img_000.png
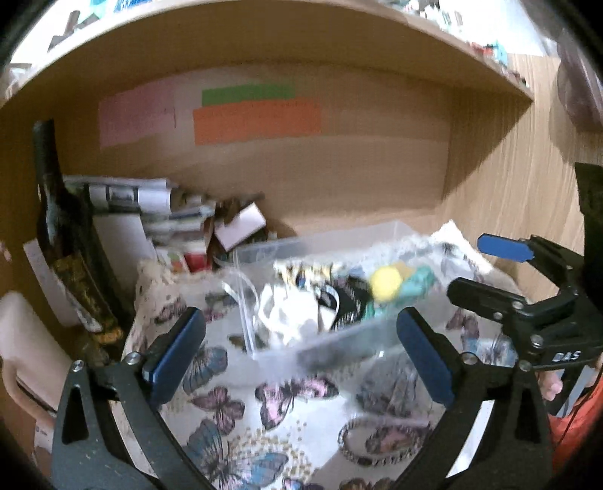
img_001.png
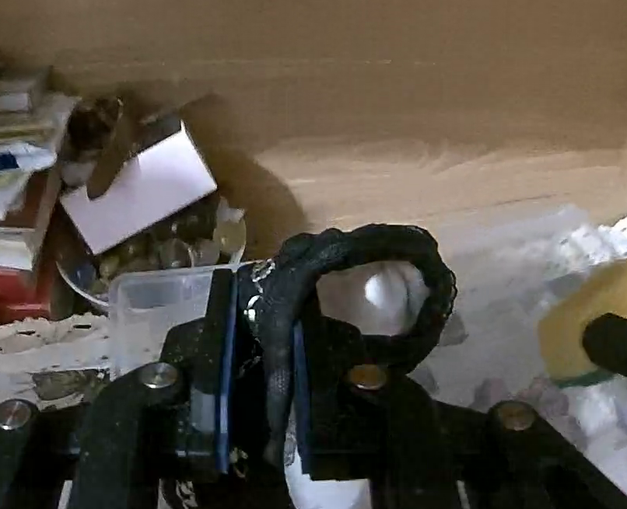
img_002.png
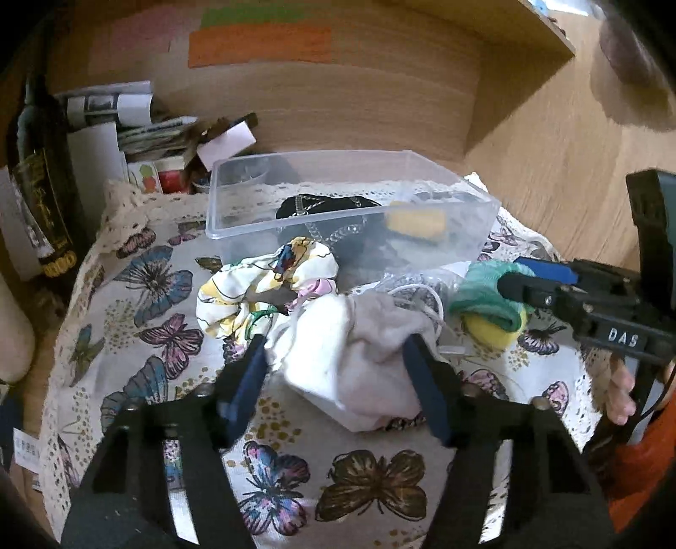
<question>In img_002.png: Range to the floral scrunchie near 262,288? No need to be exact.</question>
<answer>0.15 m.</answer>
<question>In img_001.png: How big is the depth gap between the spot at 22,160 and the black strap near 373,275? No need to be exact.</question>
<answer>0.03 m.</answer>
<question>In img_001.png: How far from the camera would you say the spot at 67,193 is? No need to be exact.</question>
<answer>0.21 m.</answer>
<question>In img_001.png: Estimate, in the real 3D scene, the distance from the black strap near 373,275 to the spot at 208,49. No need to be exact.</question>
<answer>0.18 m.</answer>
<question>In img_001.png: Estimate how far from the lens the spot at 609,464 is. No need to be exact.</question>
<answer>0.22 m.</answer>
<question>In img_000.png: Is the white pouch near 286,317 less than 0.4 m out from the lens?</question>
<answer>Yes.</answer>
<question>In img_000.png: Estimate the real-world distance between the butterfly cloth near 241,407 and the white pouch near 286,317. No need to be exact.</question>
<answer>0.10 m.</answer>
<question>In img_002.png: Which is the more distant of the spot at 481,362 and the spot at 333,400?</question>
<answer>The spot at 481,362.</answer>
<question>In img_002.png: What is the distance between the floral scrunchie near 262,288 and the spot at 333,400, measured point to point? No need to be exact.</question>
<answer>0.08 m.</answer>
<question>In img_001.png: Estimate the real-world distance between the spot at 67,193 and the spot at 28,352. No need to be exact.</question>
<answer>0.08 m.</answer>
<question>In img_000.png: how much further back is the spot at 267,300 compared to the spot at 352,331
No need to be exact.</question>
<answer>0.05 m.</answer>
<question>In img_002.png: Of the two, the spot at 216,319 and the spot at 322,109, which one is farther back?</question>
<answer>The spot at 322,109.</answer>
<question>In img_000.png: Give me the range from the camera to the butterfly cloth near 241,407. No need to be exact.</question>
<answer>0.17 m.</answer>
